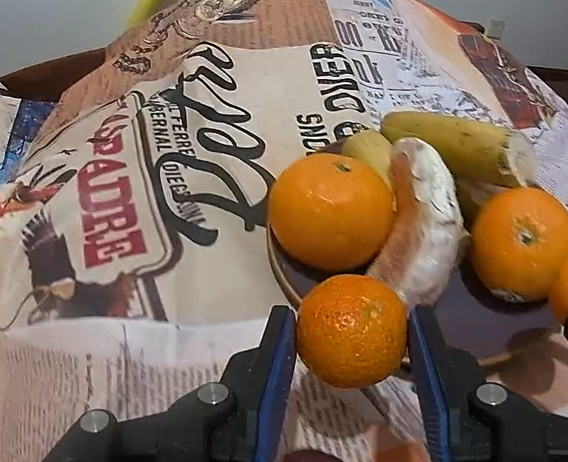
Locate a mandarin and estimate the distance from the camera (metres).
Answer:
(352,331), 0.110 metres

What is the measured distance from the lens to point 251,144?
1.053ft

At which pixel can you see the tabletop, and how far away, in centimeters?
(58, 370), 16.6 centimeters

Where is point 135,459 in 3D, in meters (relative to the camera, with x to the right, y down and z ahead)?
(-0.032, 0.046, 0.069)

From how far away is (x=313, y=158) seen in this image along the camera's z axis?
0.210m

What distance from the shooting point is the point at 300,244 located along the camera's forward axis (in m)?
0.199

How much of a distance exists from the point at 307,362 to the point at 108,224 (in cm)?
17.4

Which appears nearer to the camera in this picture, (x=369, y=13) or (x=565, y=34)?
(x=369, y=13)

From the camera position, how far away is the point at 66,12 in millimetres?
1094

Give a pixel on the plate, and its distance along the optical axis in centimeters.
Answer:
(492,331), 18.3 centimeters

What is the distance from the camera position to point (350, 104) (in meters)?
0.355

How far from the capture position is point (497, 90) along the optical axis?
39.5 cm

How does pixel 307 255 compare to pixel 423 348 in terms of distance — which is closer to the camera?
pixel 423 348

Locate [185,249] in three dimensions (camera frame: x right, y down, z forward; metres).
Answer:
(-0.056, 0.011, 0.223)

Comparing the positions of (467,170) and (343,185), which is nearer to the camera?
(343,185)

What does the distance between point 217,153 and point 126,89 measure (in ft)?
0.716

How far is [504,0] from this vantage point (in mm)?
1329

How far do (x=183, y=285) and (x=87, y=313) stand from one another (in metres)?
0.055

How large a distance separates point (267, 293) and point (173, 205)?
0.315 feet

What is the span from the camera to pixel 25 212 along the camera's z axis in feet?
0.791
